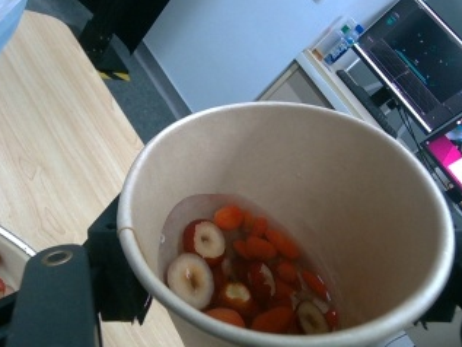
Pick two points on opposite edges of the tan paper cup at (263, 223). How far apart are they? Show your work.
Actual span ~ 7.2 cm
Opposite edges: (118, 223), (449, 223)
Span in the image = 449 - 118 = 331 px
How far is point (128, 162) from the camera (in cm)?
47.4
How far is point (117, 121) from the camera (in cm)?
51.0
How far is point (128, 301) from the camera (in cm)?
7.4
